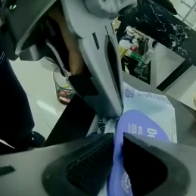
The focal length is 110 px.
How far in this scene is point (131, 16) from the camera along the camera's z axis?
1.366 ft

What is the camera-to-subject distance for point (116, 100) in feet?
0.411

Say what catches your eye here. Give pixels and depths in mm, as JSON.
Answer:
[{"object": "wet wipes pack", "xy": [152, 112], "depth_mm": 141}]

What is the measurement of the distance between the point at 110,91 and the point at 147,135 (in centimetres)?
6.4

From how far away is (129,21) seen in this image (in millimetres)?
439

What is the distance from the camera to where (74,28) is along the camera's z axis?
0.066 m

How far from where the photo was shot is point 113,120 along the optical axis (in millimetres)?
134

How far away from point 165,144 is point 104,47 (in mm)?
93

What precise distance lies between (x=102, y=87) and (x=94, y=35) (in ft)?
0.156

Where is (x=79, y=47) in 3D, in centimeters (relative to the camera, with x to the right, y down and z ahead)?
(-1.5, -3.7, 8.1)

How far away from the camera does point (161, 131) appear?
0.412 feet

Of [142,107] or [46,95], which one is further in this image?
[46,95]

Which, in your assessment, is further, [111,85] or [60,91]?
[60,91]

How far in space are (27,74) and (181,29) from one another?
1227 millimetres

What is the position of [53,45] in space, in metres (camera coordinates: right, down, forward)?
(-0.040, -0.044, 0.092)

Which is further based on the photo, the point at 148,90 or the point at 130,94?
the point at 148,90

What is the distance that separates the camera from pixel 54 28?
3.24 inches

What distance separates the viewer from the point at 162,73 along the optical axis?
838mm
